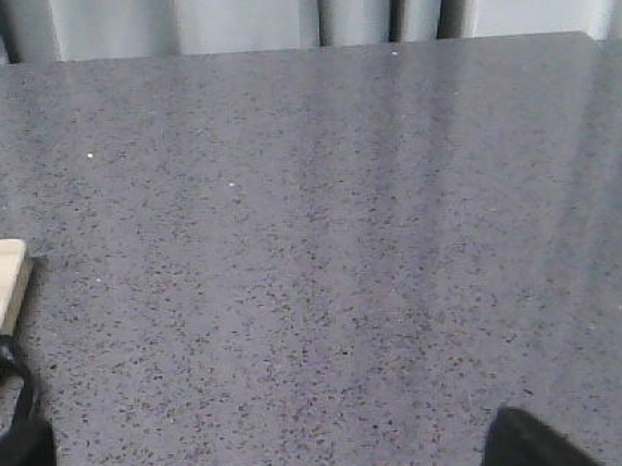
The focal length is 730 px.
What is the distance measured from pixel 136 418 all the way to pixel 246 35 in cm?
46.4

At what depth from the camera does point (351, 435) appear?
0.330 metres

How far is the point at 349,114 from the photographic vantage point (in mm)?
606

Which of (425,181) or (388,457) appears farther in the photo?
(425,181)

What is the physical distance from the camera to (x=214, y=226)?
1.542 ft

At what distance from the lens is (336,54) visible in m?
0.709

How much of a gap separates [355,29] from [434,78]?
11.1 cm

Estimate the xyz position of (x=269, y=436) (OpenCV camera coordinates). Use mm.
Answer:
(-19, 93, 329)

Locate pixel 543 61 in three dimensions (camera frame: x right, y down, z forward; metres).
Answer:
(0.210, -0.154, 0.684)

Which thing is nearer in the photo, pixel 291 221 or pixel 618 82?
pixel 291 221

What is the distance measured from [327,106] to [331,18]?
0.147m

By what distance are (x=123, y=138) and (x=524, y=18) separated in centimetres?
41.6

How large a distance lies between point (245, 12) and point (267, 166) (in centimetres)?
22.8

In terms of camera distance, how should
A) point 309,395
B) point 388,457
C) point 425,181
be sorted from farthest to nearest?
point 425,181 > point 309,395 > point 388,457

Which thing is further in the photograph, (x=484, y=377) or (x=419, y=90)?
(x=419, y=90)

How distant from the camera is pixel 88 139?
57.1 cm

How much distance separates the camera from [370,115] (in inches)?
23.73

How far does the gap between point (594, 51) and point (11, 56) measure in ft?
1.805

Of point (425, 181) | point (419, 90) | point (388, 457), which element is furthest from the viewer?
point (419, 90)

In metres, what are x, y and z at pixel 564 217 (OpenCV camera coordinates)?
(0.161, -0.010, 0.476)

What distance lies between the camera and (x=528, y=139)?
1.846 ft

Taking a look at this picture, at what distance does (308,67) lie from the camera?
2.240ft

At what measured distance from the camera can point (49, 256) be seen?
44.4 cm
